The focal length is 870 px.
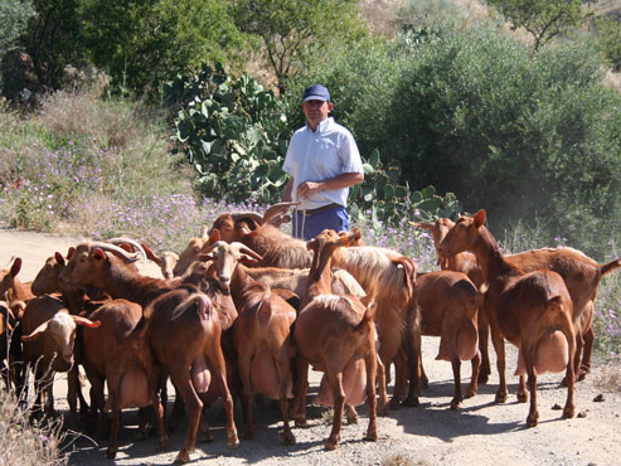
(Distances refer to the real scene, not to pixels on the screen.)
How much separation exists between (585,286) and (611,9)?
2775 inches

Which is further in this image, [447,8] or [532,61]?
[447,8]

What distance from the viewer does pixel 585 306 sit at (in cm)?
728

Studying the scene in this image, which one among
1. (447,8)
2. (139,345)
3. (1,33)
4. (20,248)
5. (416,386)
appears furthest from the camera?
(447,8)

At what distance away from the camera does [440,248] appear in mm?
7337

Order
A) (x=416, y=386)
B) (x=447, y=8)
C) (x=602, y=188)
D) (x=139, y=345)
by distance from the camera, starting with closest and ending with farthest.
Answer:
(x=139, y=345) → (x=416, y=386) → (x=602, y=188) → (x=447, y=8)

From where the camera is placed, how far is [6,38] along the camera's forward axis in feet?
73.2

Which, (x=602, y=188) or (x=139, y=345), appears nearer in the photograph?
(x=139, y=345)

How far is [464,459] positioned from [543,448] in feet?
2.03

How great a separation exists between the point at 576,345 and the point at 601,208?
848 cm

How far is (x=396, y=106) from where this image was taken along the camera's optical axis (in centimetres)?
1733

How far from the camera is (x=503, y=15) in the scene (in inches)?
1226

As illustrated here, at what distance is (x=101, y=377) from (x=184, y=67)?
49.2 feet

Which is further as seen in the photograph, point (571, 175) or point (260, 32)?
point (260, 32)

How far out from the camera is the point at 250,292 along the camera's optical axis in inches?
255

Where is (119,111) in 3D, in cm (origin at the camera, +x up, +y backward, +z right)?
(244, -1743, -384)

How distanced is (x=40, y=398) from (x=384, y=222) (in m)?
8.00

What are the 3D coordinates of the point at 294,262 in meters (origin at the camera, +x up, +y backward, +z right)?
(-0.26, -7.52, -0.14)

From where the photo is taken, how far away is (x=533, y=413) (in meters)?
6.44

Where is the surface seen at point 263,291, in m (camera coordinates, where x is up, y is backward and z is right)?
(-0.43, -6.38, -0.34)

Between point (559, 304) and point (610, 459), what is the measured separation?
3.82 ft

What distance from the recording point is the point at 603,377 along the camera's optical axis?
7.70 meters

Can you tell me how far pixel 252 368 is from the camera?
6.18 m
